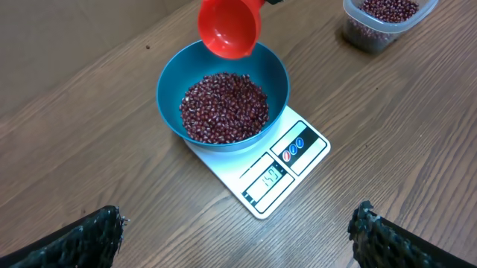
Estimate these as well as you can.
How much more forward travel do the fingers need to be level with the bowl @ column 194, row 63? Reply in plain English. Close to 29.2 centimeters.
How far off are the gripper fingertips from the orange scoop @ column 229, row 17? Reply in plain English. It's 20.6 centimeters.
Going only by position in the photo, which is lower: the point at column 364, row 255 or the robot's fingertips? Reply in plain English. The point at column 364, row 255 is lower in the photo.
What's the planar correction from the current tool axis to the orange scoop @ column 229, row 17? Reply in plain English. Move the gripper 1.0 centimeters left and 7.2 centimeters up.
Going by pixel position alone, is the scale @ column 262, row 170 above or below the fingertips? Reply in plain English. In the picture, the scale @ column 262, row 170 is above the fingertips.
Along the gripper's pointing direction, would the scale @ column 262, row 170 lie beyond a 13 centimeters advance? yes
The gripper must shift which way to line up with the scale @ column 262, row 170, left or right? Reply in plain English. Pretty sure it's right.
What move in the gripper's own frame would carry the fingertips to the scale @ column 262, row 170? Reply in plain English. Measured from the fingertips in the gripper's own frame, the scale @ column 262, row 170 lies 3.2 centimeters right, 12.0 centimeters down and 20.9 centimeters forward.
